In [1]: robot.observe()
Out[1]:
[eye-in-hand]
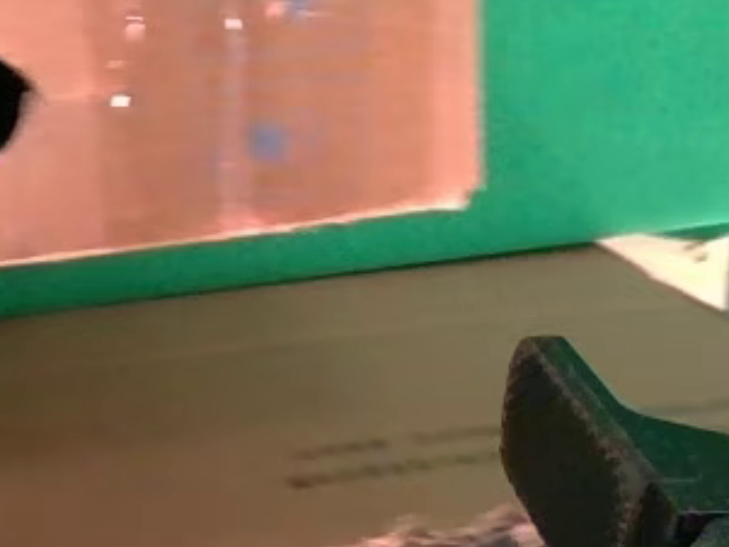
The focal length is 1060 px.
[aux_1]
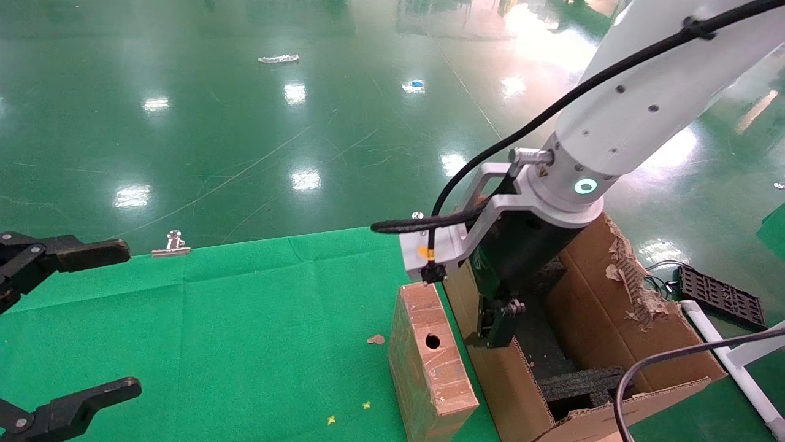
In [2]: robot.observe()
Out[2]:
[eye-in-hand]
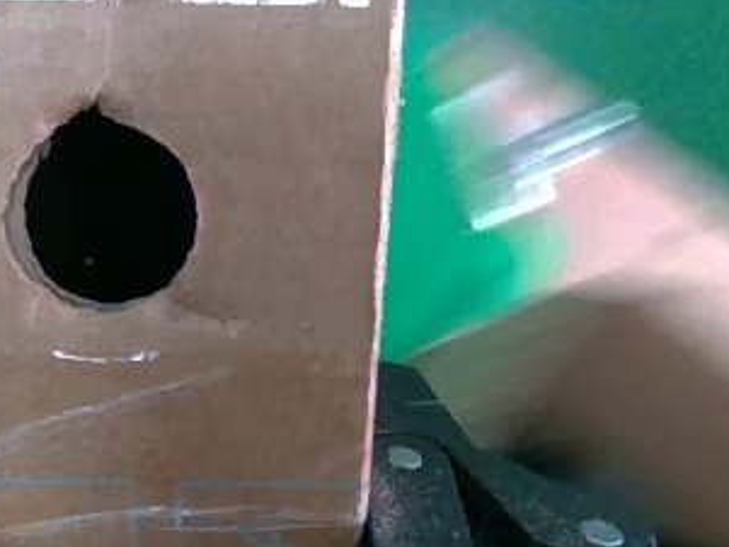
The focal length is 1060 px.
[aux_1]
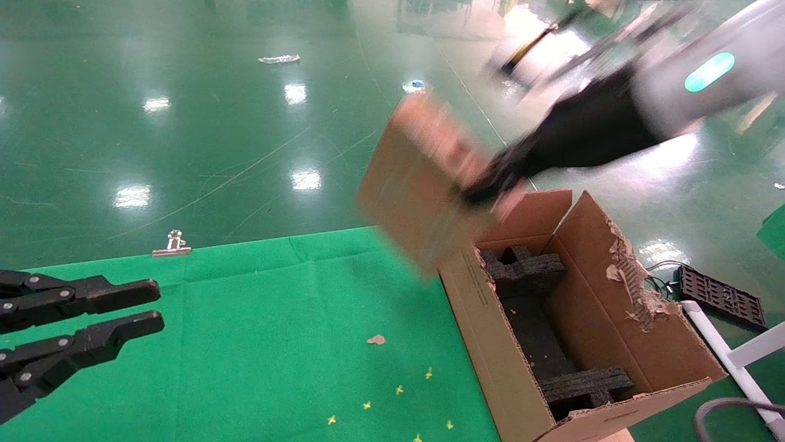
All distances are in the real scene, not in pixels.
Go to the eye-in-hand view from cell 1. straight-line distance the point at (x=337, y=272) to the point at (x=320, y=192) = 26.0 centimetres
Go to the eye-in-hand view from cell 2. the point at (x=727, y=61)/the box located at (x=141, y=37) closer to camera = the box located at (x=141, y=37)
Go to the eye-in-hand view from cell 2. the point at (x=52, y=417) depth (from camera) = 10.5 centimetres
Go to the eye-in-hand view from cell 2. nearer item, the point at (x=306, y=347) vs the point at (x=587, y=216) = the point at (x=306, y=347)
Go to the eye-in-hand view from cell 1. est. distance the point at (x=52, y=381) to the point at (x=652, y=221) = 25.5 centimetres
